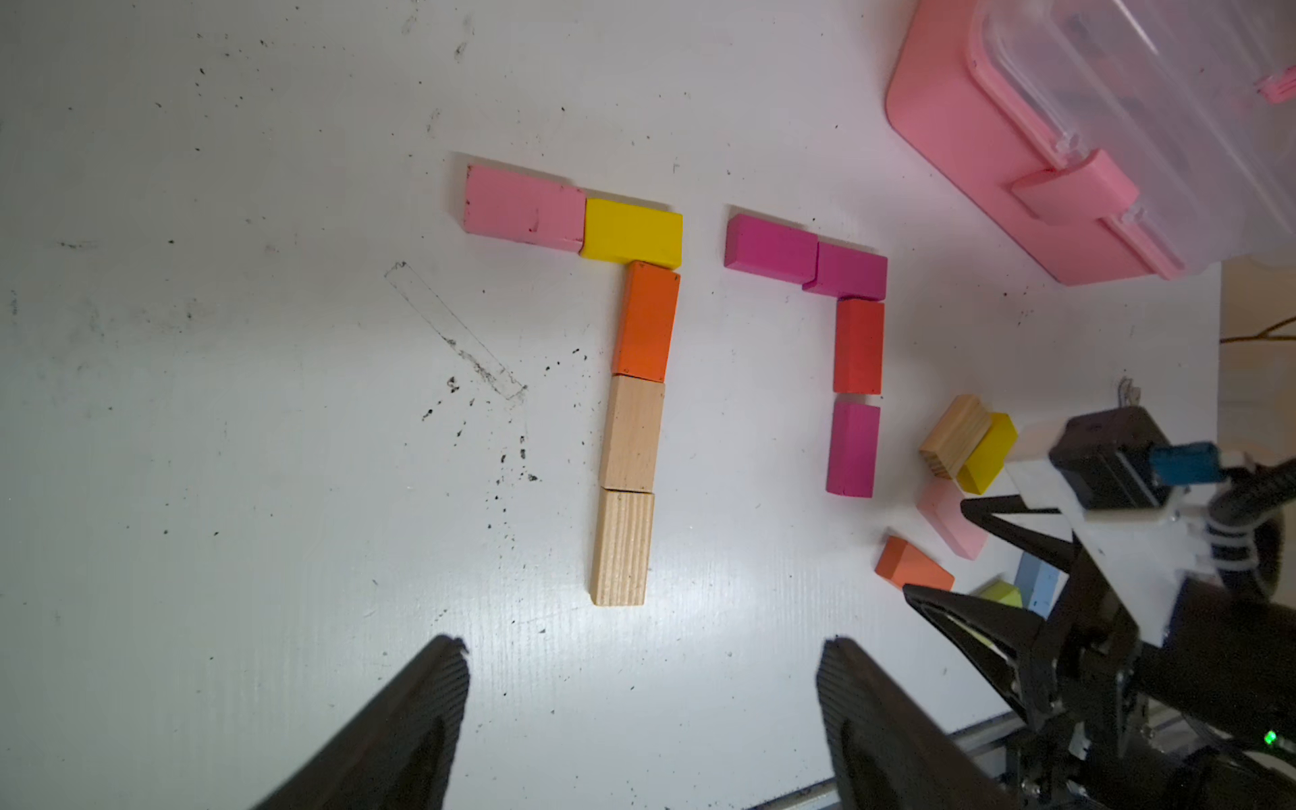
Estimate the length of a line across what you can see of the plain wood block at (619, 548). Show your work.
Physical size: about 3.1 cm
Opposite edges: (595, 546), (650, 552)
Size in pixels = sqrt((650 - 595)^2 + (552 - 546)^2) = 55 px
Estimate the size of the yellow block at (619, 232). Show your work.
Physical size: about 5.5 cm
Opposite edges: (584, 228), (681, 239)
Size in pixels = sqrt((681 - 584)^2 + (239 - 228)^2) = 98 px
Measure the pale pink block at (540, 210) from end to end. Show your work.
Physical size: about 5.9 cm
Opposite edges: (465, 196), (584, 219)
Size in pixels = sqrt((584 - 465)^2 + (219 - 196)^2) = 121 px
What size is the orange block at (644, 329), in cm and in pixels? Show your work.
Physical size: about 6.0 cm
Opposite edges: (637, 377), (654, 265)
Size in pixels = sqrt((654 - 637)^2 + (377 - 265)^2) = 113 px
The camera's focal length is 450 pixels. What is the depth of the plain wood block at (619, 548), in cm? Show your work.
Distance = focal length * physical size / size in pixels = 450 * 3.1 / 55 = 25.4 cm
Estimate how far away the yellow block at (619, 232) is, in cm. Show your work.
Distance = focal length * physical size / size in pixels = 450 * 5.5 / 98 = 25.3 cm
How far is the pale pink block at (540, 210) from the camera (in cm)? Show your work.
Distance = focal length * physical size / size in pixels = 450 * 5.9 / 121 = 21.9 cm
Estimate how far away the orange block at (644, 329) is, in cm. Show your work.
Distance = focal length * physical size / size in pixels = 450 * 6.0 / 113 = 23.9 cm
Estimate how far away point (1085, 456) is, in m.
0.202
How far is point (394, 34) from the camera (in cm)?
22.3
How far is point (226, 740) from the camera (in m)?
0.204
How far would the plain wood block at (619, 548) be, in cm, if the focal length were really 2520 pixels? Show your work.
Distance = focal length * physical size / size in pixels = 2520 * 3.1 / 55 = 142.0 cm
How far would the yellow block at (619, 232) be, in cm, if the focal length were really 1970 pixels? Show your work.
Distance = focal length * physical size / size in pixels = 1970 * 5.5 / 98 = 110.6 cm
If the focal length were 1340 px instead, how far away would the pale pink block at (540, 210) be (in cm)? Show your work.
Distance = focal length * physical size / size in pixels = 1340 * 5.9 / 121 = 65.3 cm
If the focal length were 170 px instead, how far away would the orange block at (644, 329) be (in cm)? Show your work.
Distance = focal length * physical size / size in pixels = 170 * 6.0 / 113 = 9.0 cm
